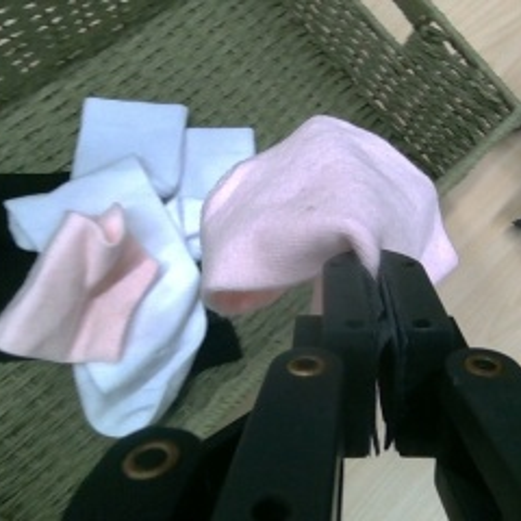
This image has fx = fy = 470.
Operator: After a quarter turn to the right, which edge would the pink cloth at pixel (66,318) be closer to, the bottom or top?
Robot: top
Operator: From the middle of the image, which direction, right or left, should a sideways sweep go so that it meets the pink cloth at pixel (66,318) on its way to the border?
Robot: left
